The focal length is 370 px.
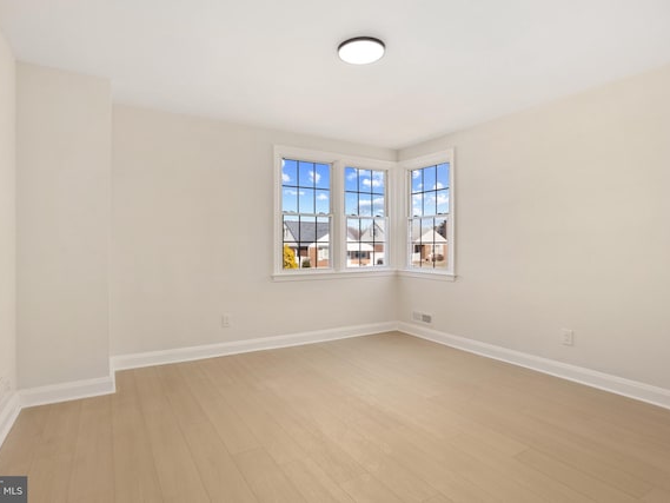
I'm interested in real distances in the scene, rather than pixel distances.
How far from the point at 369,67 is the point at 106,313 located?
2930 millimetres

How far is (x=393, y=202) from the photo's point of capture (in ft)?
17.5

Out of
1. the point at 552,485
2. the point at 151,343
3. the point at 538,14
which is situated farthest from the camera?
the point at 151,343

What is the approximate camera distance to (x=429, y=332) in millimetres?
4776

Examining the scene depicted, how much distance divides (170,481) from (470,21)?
3126 millimetres

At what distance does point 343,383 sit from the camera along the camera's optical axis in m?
3.25

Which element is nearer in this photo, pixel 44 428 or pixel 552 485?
pixel 552 485

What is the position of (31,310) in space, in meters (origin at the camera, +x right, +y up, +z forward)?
(-2.32, -0.45, 2.71)

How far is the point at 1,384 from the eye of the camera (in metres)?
2.30

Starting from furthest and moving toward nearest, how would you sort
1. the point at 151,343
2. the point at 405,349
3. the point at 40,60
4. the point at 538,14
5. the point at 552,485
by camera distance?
the point at 405,349 → the point at 151,343 → the point at 40,60 → the point at 538,14 → the point at 552,485

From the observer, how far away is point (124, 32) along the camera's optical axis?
236 centimetres

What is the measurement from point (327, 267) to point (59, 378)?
2996mm

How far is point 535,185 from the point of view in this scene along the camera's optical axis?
12.1 feet

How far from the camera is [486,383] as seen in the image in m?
3.29

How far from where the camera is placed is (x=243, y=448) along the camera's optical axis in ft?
7.10

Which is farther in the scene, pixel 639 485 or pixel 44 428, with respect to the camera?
pixel 44 428

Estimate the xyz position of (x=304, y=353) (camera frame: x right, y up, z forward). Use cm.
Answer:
(-35, -115, 411)

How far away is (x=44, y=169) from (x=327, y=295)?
3.16 m

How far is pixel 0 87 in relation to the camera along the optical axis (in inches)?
91.5

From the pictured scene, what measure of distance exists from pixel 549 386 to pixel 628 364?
2.01 ft

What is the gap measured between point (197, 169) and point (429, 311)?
10.9 feet

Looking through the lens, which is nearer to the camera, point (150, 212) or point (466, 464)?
point (466, 464)

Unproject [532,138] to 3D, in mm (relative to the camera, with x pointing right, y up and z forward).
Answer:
(1955, 1120, 3692)
